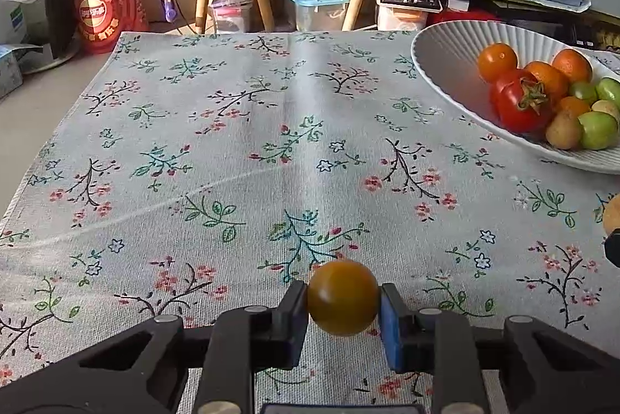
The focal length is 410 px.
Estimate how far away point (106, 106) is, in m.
0.279
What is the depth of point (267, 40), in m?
0.369
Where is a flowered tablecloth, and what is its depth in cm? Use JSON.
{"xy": [244, 161], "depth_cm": 23.8}
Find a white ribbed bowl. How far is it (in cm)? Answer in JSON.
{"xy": [443, 56], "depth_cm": 29.2}
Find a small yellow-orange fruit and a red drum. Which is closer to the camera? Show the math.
Small yellow-orange fruit: at (342, 296), depth ≈ 13.9 cm
Red drum: at (102, 6), depth ≈ 97.4 cm
Compare the depths: 13.9 < 97.4
Closer to the camera: small yellow-orange fruit
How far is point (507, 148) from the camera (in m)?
0.268
